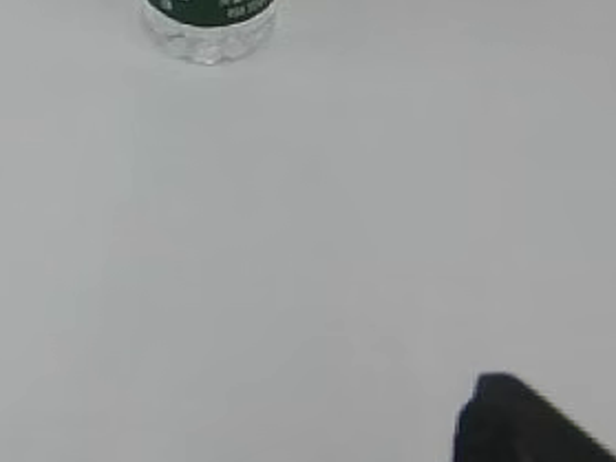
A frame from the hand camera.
What distance separates the spot at (449, 102) from the camera? 46.9 cm
Give the 3D distance separating the spot at (449, 102) and the spot at (270, 193). 9.4 cm
Quick check: how far is the spot at (199, 286) from the spot at (431, 392)? 9.0 cm
what is distance of the spot at (431, 392) to the camera 38.6 cm
How far is the spot at (590, 222) from where the picture was taken? 44.1 cm
